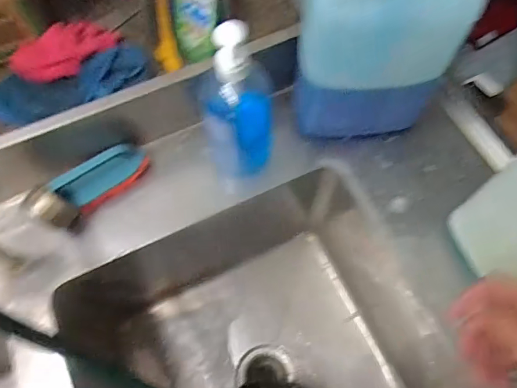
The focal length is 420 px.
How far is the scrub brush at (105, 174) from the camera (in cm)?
61.0
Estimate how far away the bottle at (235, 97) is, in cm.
56.8
